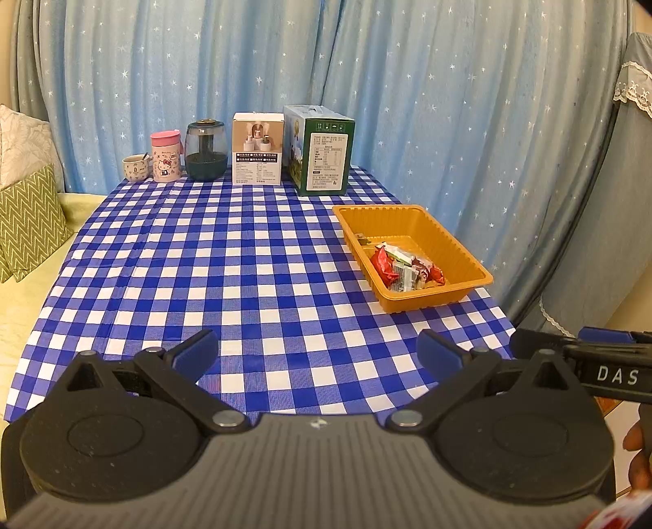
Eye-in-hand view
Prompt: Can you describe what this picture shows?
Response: A gripper faces a table with a checked cloth, holding a basket of packets, two boxes and some drink containers, with starry curtains behind.

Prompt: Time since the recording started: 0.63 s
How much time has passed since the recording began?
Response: 0.63 s

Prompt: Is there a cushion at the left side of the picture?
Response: Yes, there is.

Prompt: Say whether the small cup @ (136, 167) is located less than 110cm from the camera that shot this. Reply YES or NO.
Response: YES

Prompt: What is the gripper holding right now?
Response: Nothing, it's empty.

